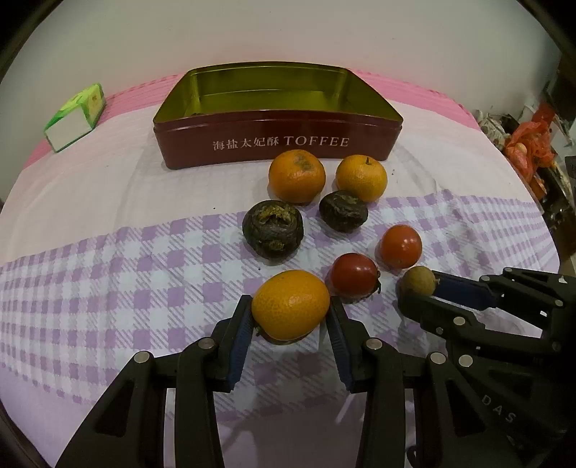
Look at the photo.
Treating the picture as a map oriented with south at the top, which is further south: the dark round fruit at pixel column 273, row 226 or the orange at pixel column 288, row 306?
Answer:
the dark round fruit
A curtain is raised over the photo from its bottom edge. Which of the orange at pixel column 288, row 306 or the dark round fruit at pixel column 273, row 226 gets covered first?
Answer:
the orange
